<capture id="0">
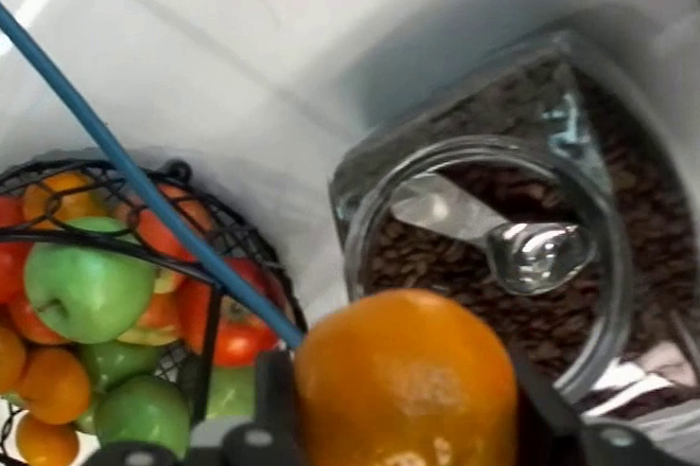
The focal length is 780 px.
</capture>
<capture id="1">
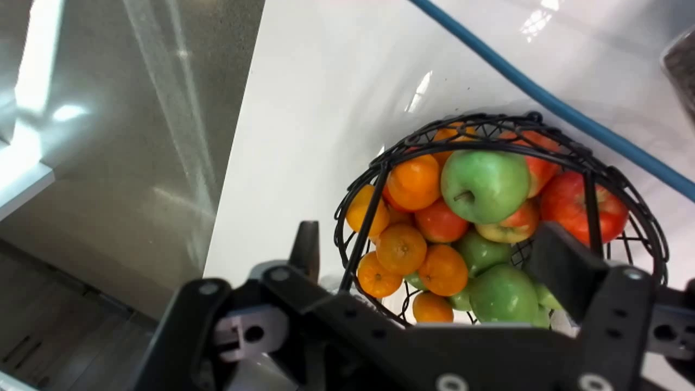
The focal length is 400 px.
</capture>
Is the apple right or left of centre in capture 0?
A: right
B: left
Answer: B: left
